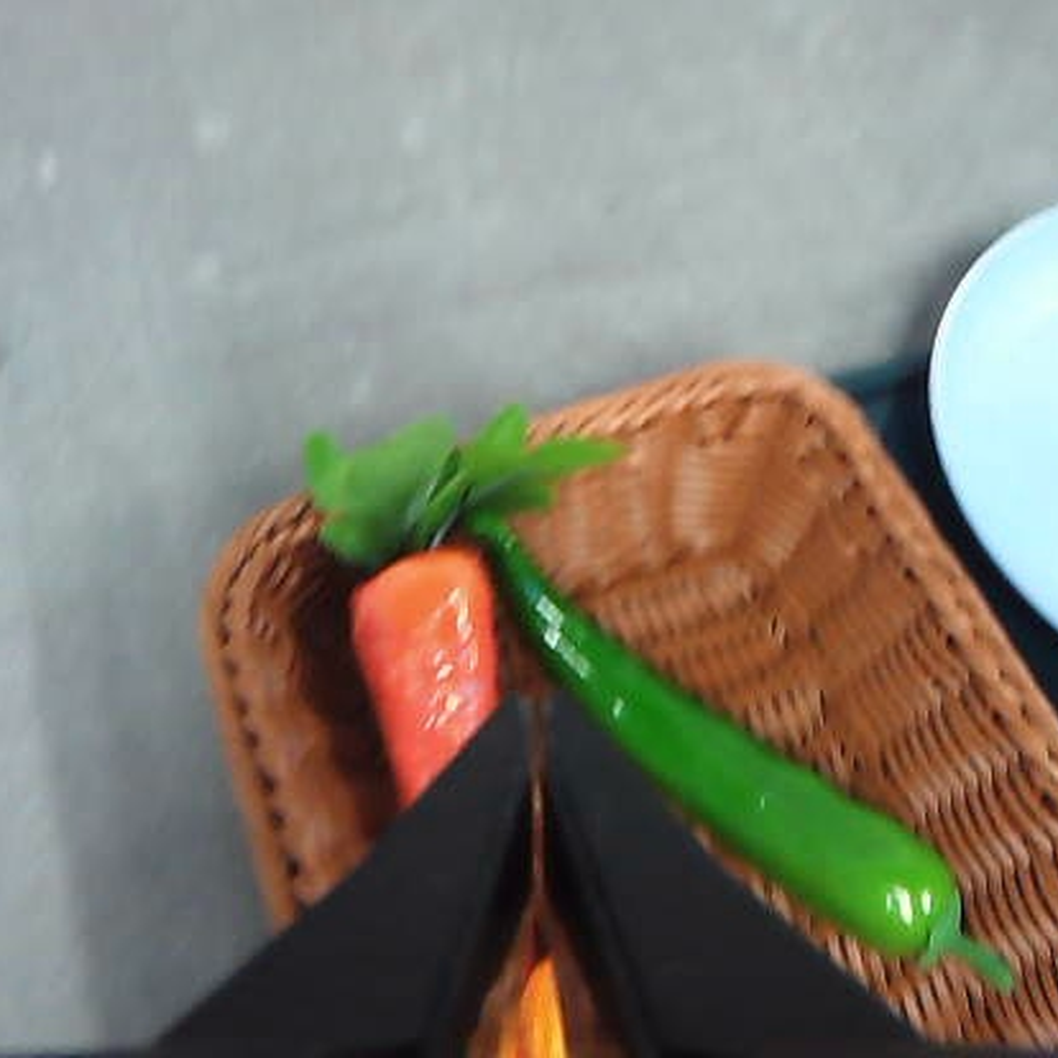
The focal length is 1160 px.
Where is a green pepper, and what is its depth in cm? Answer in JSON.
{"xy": [834, 852], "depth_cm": 30.0}
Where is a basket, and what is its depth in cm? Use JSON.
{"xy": [755, 545], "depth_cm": 37.3}
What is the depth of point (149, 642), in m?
0.372
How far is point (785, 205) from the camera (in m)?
0.477
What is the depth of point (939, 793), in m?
0.319
